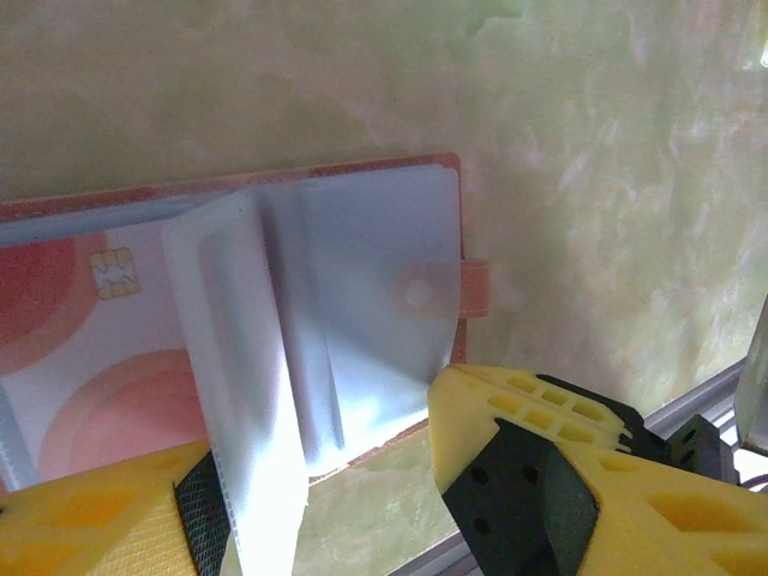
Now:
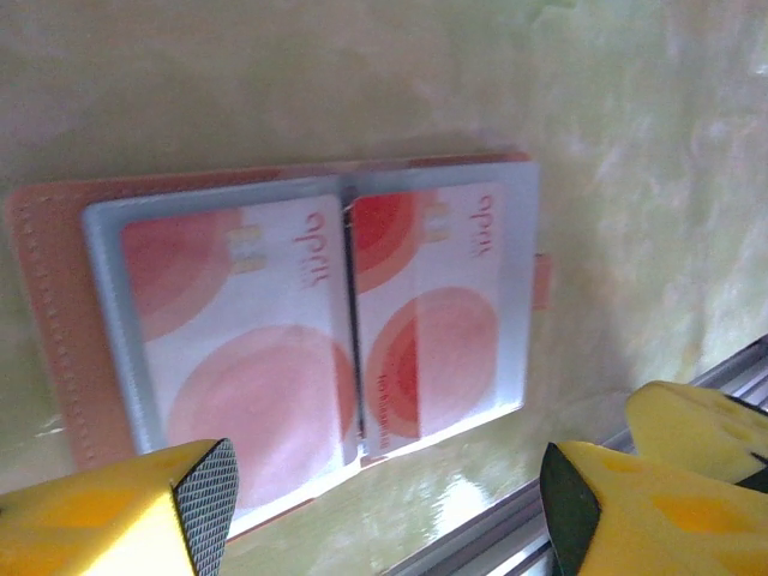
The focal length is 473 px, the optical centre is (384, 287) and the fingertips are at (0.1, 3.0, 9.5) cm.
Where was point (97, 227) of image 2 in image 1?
out of view
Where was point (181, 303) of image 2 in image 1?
[41, 333]
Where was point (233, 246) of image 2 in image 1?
[99, 271]
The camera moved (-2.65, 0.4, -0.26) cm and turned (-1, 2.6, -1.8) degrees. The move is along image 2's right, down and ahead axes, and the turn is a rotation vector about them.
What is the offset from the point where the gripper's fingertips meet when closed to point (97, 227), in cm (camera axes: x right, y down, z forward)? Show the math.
Match in image 1: out of view, so can't triangulate
Depth ≈ 9.7 cm
Right of the camera = (x − centre x) × depth ÷ focal length = (97 − 384) × 9.7 ÷ 473 = -5.9 cm
Down from the camera = (y − centre y) × depth ÷ focal length = (227 − 287) × 9.7 ÷ 473 = -1.2 cm
From the fingertips = (right, down, depth) − fingertips = (-5.9, -1.2, 9.7) − (0.1, 3.0, 9.5) = (-6.0, -4.2, 0.2) cm
Between the fingers? no
